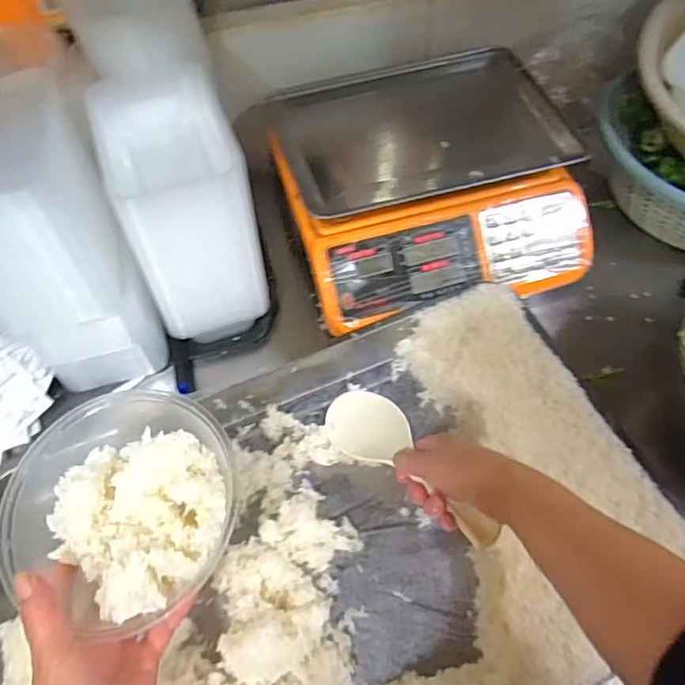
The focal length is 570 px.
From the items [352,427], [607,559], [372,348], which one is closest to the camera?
[607,559]

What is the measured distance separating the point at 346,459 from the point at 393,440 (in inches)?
2.16

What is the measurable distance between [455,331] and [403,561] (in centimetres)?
24.5

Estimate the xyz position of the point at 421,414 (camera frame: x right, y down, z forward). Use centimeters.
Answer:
(8.7, 7.9, 62.9)

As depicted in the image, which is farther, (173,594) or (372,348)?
(372,348)

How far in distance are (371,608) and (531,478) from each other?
0.211 meters

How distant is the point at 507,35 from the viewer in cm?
75.7

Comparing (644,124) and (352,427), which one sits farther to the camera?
(644,124)

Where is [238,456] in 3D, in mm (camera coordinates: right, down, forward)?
(-109, 120, 595)

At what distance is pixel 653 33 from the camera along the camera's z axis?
693mm

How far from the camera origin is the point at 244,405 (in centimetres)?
61.6

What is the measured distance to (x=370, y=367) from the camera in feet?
2.146

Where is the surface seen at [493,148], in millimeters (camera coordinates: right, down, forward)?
(225, -289, 847)

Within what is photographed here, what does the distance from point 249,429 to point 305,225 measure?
0.795 feet

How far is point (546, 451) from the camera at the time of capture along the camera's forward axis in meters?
0.546

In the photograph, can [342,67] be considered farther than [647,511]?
Yes

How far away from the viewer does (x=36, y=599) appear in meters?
0.352

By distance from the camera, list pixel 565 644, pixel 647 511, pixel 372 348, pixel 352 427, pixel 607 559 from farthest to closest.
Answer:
1. pixel 372 348
2. pixel 352 427
3. pixel 647 511
4. pixel 565 644
5. pixel 607 559

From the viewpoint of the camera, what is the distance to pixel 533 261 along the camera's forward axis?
27.10 inches

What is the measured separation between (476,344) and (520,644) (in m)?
0.290

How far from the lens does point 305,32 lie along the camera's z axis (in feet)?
2.360

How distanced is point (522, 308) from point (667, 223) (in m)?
0.241

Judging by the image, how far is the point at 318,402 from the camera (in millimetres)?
636
